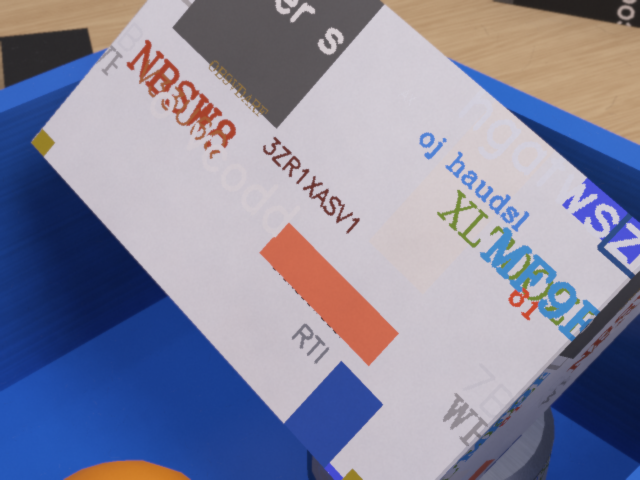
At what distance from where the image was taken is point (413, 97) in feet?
0.996

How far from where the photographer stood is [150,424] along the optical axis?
417mm

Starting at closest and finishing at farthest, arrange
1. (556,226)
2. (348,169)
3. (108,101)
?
1. (556,226)
2. (348,169)
3. (108,101)

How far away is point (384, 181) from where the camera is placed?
0.995 feet

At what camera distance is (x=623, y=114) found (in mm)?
609

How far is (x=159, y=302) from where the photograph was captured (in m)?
0.473

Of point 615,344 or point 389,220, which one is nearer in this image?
point 389,220

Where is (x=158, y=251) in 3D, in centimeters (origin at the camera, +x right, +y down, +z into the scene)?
(-4.8, 0.3, 32.6)

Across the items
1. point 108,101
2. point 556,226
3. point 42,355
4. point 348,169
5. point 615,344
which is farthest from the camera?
point 42,355

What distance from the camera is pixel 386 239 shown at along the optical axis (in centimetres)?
30.1

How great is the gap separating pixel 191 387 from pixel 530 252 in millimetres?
189

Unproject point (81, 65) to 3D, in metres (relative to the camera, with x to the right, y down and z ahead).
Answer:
(-0.086, -0.063, 0.397)

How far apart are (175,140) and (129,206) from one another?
24 millimetres

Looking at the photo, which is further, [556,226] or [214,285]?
[214,285]

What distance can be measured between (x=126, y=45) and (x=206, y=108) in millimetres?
36

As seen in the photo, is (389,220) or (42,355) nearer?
(389,220)

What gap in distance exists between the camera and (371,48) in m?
0.310

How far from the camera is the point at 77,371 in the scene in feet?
1.440

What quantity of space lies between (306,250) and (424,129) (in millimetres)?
47

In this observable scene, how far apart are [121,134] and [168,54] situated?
2.8 centimetres

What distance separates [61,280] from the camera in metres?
0.426

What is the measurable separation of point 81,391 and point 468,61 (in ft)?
1.088

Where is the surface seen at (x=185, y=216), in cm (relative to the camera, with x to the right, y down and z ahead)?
(-3.9, -0.7, 32.4)
